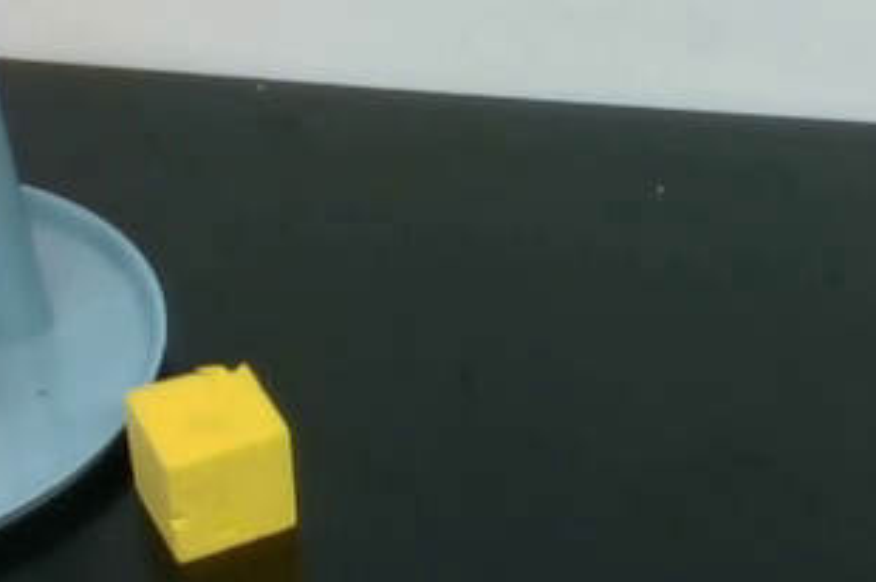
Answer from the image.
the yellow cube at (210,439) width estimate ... 4 centimeters
